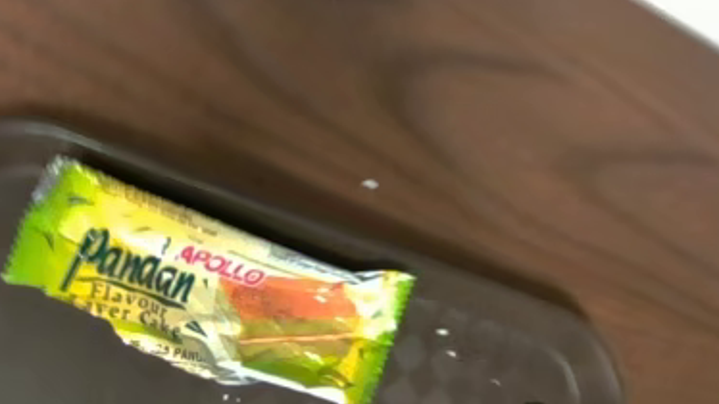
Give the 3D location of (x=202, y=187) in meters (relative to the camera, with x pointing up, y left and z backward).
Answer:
(0.005, 0.058, -0.230)

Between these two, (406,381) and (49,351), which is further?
(406,381)

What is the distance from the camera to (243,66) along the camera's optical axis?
24.4 cm

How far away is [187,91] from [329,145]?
0.060 metres

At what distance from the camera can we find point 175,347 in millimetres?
207

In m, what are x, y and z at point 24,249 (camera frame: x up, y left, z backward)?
(-0.015, 0.106, -0.192)

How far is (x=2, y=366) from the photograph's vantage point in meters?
0.193

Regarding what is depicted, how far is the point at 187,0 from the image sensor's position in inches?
9.37

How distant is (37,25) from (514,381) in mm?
235

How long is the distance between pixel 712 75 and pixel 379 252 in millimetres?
235

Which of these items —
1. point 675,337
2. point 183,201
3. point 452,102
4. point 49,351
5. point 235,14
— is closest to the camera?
point 49,351

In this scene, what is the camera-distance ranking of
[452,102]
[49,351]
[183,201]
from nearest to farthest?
[49,351] < [183,201] < [452,102]

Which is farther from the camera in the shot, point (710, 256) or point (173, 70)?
point (710, 256)

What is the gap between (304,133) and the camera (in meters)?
0.251

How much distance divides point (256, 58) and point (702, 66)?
25.7 cm

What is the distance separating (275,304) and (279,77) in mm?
90

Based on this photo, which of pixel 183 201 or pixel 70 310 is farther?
pixel 183 201

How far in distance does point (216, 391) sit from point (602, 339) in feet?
0.610

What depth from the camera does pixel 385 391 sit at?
24.7 cm

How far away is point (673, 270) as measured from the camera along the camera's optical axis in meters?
0.328

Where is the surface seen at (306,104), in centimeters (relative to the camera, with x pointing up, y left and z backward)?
(3.9, 2.2, -25.3)

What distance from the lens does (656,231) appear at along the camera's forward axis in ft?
1.069

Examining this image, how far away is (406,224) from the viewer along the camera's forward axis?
0.870ft
